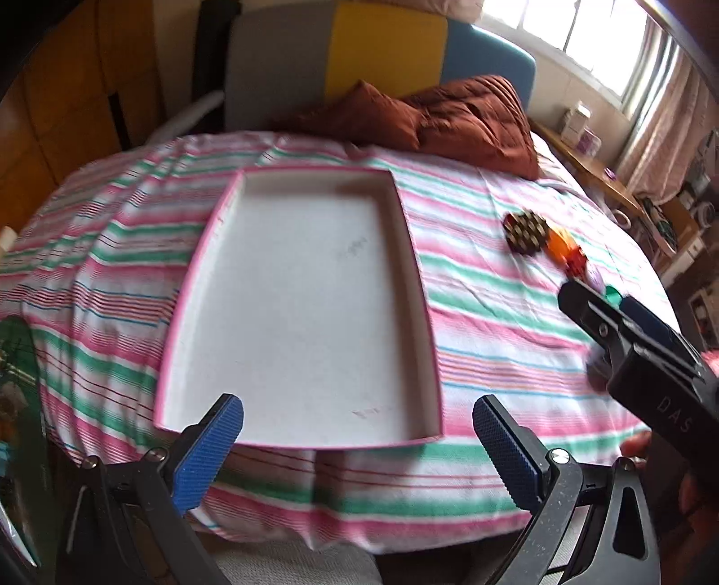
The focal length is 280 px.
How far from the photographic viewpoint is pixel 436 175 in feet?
1.252

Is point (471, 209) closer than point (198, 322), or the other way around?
point (198, 322)

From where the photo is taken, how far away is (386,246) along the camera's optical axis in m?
0.272

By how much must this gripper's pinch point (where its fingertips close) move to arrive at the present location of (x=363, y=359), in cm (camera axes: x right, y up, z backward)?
(0.5, 0.1, -7.8)

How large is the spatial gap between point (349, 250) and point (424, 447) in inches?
7.41

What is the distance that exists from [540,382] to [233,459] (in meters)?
0.271

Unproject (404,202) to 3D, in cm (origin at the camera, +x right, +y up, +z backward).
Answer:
(6.0, 14.1, -32.4)

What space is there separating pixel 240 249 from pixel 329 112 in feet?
0.951

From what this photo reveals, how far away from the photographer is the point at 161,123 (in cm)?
85.8

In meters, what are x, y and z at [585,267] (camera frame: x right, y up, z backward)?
(0.352, 0.073, -0.312)

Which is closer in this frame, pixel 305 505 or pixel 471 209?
pixel 305 505

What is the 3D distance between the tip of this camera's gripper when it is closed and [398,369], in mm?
83

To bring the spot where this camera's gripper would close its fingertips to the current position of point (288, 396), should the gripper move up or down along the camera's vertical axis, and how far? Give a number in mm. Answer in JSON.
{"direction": "down", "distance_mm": 24}

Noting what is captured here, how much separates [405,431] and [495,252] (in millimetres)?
245

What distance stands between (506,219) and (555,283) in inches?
4.40

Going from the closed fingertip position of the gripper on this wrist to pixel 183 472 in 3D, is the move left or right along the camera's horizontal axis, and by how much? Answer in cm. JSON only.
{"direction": "left", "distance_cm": 5.1}

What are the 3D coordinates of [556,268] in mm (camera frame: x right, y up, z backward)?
(289, 66, -321)

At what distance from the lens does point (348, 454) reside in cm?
17.1

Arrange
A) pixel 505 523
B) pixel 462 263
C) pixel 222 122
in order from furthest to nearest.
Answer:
pixel 222 122
pixel 462 263
pixel 505 523

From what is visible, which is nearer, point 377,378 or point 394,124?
point 377,378

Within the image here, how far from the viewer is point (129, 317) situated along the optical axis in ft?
0.674

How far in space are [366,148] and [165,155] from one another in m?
0.380

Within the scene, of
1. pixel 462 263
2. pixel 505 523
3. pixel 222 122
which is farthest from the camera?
pixel 222 122

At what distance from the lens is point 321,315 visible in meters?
0.225

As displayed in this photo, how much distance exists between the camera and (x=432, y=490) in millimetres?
163

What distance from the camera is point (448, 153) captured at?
406 millimetres

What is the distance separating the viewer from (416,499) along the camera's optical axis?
0.522 ft
